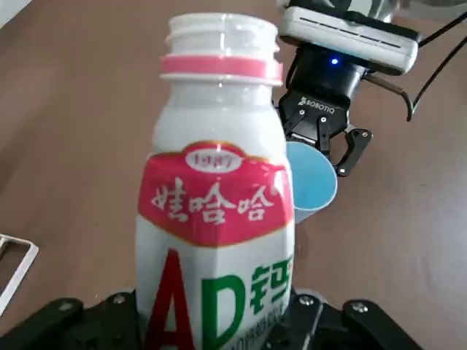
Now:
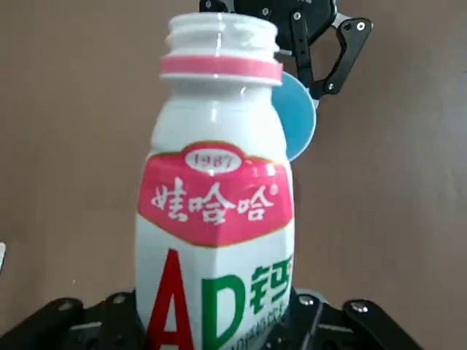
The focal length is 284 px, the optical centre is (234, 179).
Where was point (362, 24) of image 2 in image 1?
[365, 133]
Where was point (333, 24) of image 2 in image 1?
[345, 130]
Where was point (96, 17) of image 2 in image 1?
[163, 89]
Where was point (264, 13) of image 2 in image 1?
[300, 113]
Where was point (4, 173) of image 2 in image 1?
[57, 186]
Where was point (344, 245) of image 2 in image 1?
[341, 300]
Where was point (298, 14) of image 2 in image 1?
[324, 118]
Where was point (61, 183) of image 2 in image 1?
[107, 204]
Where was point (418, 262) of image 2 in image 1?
[400, 326]
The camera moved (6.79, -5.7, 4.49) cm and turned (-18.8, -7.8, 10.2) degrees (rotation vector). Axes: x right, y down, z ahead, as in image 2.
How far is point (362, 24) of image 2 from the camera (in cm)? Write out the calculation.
Match in image 1: (365, 133)
Lens distortion: small
With the camera's turn undone = (365, 133) rotated by (18.8, 7.8, -10.2) degrees = (416, -14)
Disparity in x = 416 - 362 = 54 px
Pixels from centre = 416 - 234 = 182 px
Depth = (focal length * move right - pixels from centre * move ahead) / disparity = (284 * 6.79 - 182 * 4.49) / 54 = (1928.36 - 817.18) / 54 = 1111.18 / 54 = 20.6 cm
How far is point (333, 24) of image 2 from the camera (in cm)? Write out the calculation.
Match in image 1: (345, 130)
Lens distortion: small
With the camera's turn undone = (345, 130) rotated by (18.8, 7.8, -10.2) degrees = (390, -12)
Disparity in x = 390 - 333 = 57 px
Pixels from centre = 390 - 234 = 156 px
Depth = (focal length * move right - pixels from centre * move ahead) / disparity = (284 * 6.79 - 156 * 4.49) / 57 = (1928.36 - 700.44) / 57 = 1227.92 / 57 = 21.5 cm
